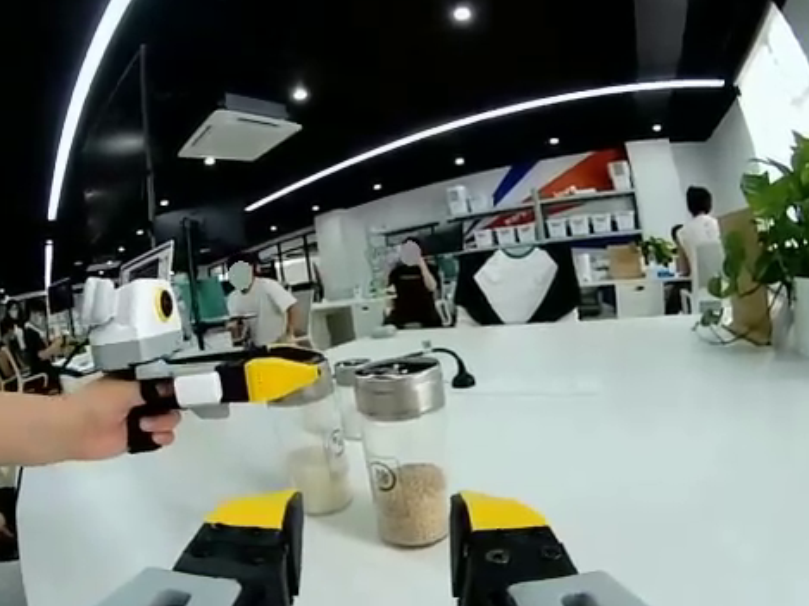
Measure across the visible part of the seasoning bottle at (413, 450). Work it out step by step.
Physical size ≈ 4.6 cm
Endpoints: (366, 452), (444, 450)
Size in pixels = sqrt((444 - 366)^2 + (452 - 450)^2) = 78 px
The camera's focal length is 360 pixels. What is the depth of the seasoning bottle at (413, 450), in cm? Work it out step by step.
Distance = focal length * physical size / size in pixels = 360 * 4.6 / 78 = 21.2 cm
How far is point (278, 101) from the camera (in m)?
2.906
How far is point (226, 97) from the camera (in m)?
2.389
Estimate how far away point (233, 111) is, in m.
2.455
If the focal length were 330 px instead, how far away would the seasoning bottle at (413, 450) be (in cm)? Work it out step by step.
Distance = focal length * physical size / size in pixels = 330 * 4.6 / 78 = 19.5 cm
